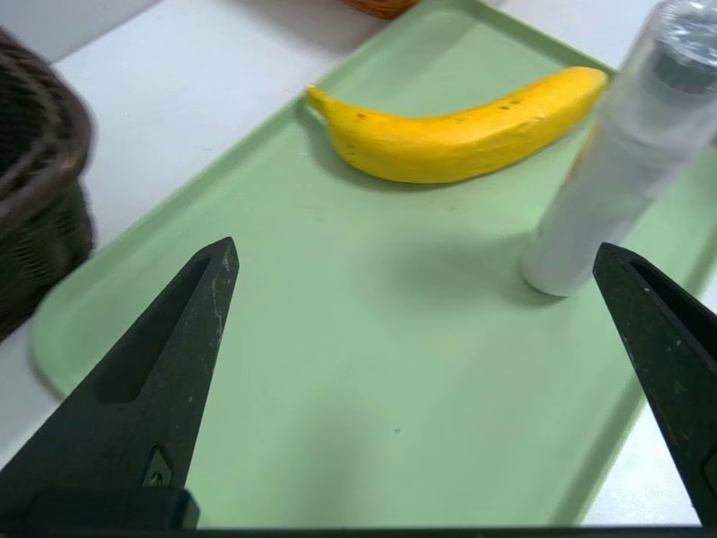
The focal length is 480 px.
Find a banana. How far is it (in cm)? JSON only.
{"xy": [447, 148], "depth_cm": 27.6}
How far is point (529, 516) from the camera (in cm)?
21.8
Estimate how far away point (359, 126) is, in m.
0.28
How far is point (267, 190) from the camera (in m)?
0.30
